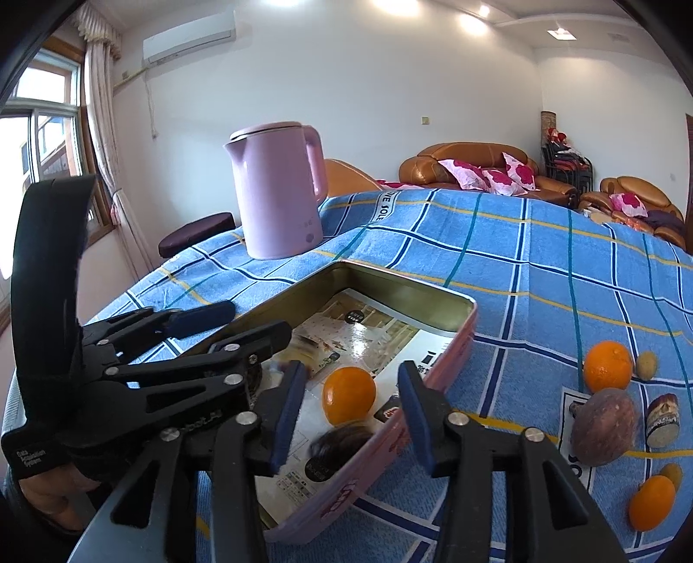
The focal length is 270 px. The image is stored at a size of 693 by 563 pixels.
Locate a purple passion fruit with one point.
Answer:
[604, 427]

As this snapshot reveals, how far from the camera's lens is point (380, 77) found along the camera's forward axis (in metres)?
1.827

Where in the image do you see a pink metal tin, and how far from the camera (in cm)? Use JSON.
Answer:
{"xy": [466, 334], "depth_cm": 16.1}

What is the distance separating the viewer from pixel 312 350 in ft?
0.738

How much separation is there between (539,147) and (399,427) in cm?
452.6

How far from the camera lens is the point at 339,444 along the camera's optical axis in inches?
5.39

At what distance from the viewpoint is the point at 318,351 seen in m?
0.223

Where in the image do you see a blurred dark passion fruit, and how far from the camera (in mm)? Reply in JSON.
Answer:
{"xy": [340, 440], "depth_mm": 138}

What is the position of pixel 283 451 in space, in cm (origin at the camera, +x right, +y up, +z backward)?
(-2.0, -4.7, -7.0)

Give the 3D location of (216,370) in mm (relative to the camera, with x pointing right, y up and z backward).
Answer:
(-58, -32, -103)

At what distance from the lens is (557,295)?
22.8 cm

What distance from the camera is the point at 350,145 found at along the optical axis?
208.6 centimetres

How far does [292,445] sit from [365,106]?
256.2cm

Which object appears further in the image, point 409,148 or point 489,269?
point 409,148

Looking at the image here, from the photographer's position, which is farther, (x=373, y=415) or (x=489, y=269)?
(x=489, y=269)

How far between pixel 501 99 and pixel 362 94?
1.984m

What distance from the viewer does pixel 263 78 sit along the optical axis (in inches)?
60.33

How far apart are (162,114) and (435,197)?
2312mm

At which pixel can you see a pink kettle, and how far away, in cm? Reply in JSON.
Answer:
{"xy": [280, 191], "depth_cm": 36.2}

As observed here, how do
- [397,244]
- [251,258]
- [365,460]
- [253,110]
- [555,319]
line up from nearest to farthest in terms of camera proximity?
1. [365,460]
2. [555,319]
3. [397,244]
4. [251,258]
5. [253,110]

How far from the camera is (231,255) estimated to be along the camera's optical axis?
1.424ft
